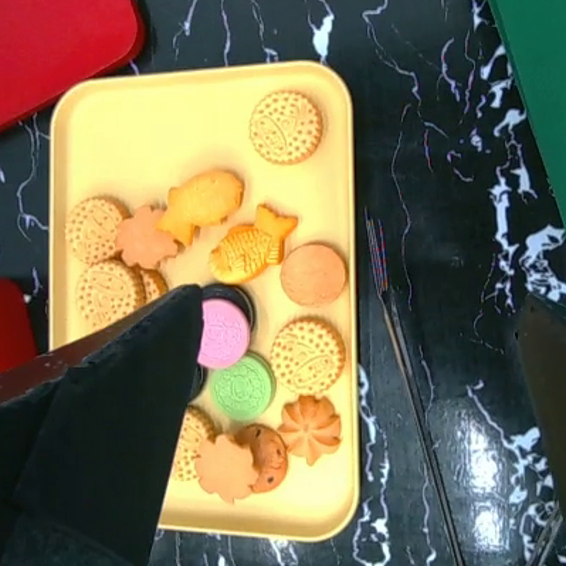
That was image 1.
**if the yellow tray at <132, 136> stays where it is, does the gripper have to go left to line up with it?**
yep

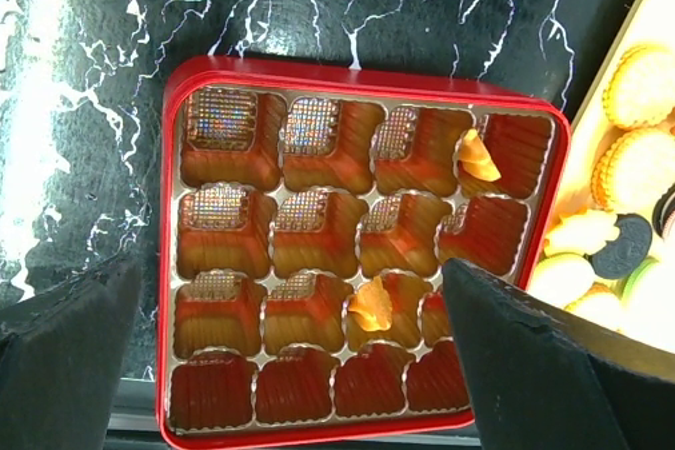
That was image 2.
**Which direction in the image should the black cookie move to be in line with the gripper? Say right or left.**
left

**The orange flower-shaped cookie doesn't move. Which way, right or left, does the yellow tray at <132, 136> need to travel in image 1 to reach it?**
right

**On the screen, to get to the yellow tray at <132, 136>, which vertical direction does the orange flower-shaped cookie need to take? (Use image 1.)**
up

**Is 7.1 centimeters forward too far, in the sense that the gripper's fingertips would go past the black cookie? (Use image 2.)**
nope

